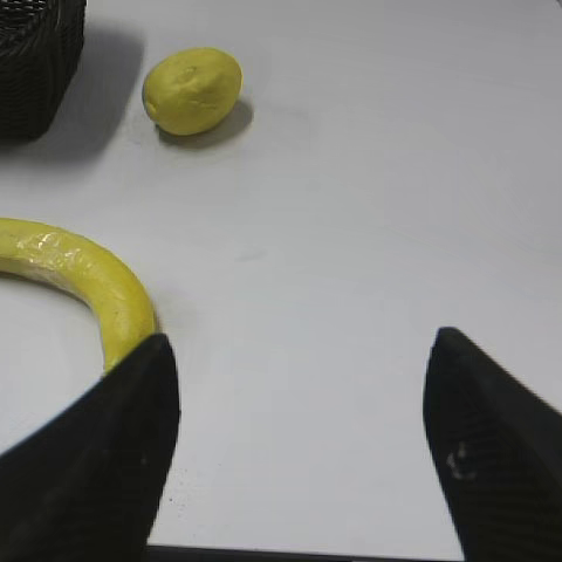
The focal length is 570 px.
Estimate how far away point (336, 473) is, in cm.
33.5
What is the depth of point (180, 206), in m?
0.46
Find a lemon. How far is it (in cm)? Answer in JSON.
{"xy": [191, 89], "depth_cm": 46.9}
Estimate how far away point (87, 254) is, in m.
0.37
